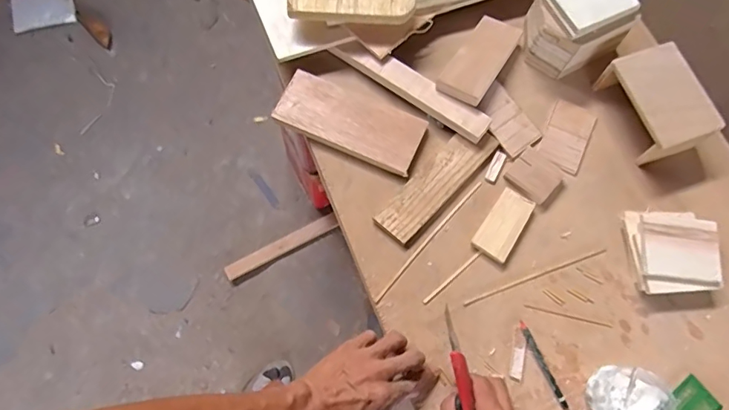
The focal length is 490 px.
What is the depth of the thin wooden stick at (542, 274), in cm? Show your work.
Opposite edges: (462, 304), (604, 249)
Real span ≈ 19.0 cm
Span in pixels = √((604 − 462)² + (304 − 249)²) = 152 px
Depth = focal length × real span ÷ span in pixels = 490 × 19.0 ÷ 152 = 61.2 cm
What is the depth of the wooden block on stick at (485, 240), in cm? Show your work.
Opposite edges: (511, 188), (426, 304)
Real span ≈ 17.8 cm
Span in pixels = √((511 − 426)² + (304 − 188)²) = 144 px
Depth = focal length × real span ÷ span in pixels = 490 × 17.8 ÷ 144 = 60.6 cm
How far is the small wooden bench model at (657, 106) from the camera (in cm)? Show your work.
Opposite edges: (628, 54), (685, 150)
Real span ≈ 14.7 cm
Span in pixels = √((685 − 628)² + (150 − 54)²) = 112 px
Depth = focal length × real span ÷ span in pixels = 490 × 14.7 ÷ 112 = 64.3 cm
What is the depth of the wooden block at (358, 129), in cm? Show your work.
Opposite edges: (282, 94), (417, 151)
Real span ≈ 19.5 cm
Span in pixels = √((417 − 282)² + (151 − 94)²) = 147 px
Depth = focal length × real span ÷ span in pixels = 490 × 19.5 ÷ 147 = 65.0 cm
